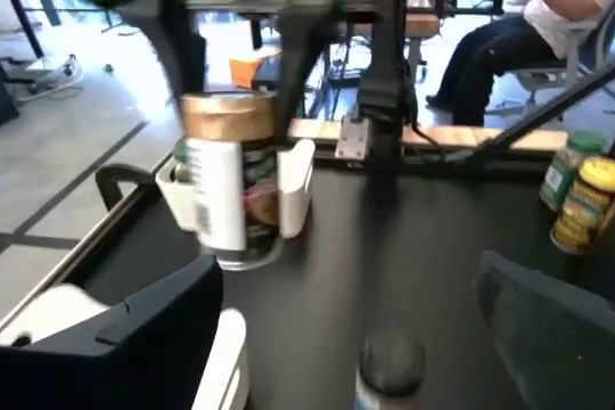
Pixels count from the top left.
Input: Suppose a robot drags the yellow-topped spice jar located at column 605, row 178 a little to the left. Relative to the image, is that toward the centre or away from the centre? Answer in JSON.
Output: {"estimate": "toward the centre"}
Input: Would a small leftward shift of the gripper, as seen by the wrist camera, take it toward or away from the barcode located at column 201, row 210? Answer in JSON.
Output: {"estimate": "toward"}
Input: If a laser pointer's dot moved from the yellow-topped spice jar located at column 605, row 178 to the barcode located at column 201, row 210 on a screen displaying this picture, would it travel left or right? Answer in JSON.
Output: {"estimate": "left"}
